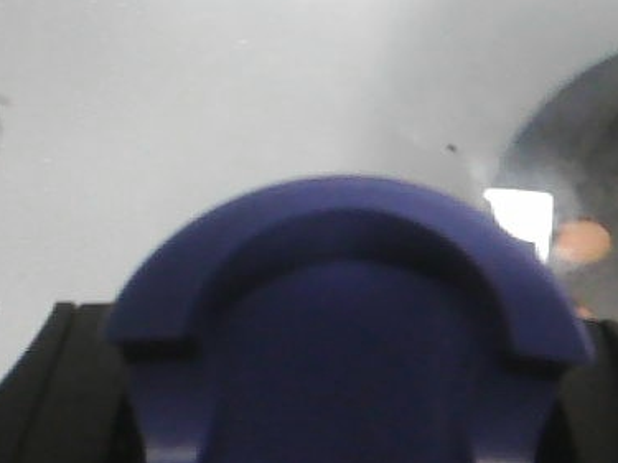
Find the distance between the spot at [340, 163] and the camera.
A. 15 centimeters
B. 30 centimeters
B
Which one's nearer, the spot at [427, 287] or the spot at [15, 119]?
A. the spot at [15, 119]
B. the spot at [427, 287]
B
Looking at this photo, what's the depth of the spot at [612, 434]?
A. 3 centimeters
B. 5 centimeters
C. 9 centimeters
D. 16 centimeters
C
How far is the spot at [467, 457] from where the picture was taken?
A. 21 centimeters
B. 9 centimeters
B
